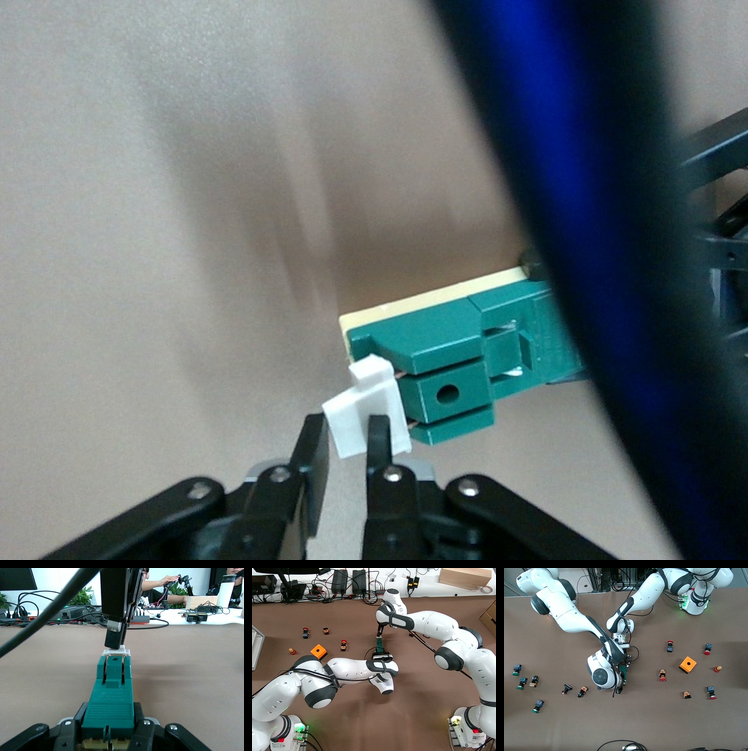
How much farther away does the spot at pixel (693, 140) sit than the bar at pixel (369, 409)? Roughly is fine. Spell it out.
Answer: three centimetres
Let me know the depth of the spot at pixel (331, 189). Roughly is fine. Spell it out.
Answer: eighteen centimetres
Tell me the distance from the viewpoint to the spot at pixel (528, 402). Roughly is fine. Spell it out.
Answer: twenty-three centimetres
What is the distance between the spot at pixel (693, 140) and the bar at pixel (369, 409), measured point to point? Roughly is fine. Spell it out.
Answer: eighteen centimetres
What's the straight distance from the spot at pixel (528, 402) over to the spot at pixel (701, 72)? Roughly is fine. Spell it out.
Answer: seventeen centimetres
Depth to the spot at pixel (701, 72), please. Roughly is fine. Spell it out.
Answer: nineteen centimetres
How far from the camera would you say the spot at pixel (394, 483) is? Roughly is fine. Spell it out.
Answer: eleven centimetres
Estimate the distance between the camera and the spot at pixel (649, 260). Roughly is fine. Spell it out.
Answer: nineteen centimetres
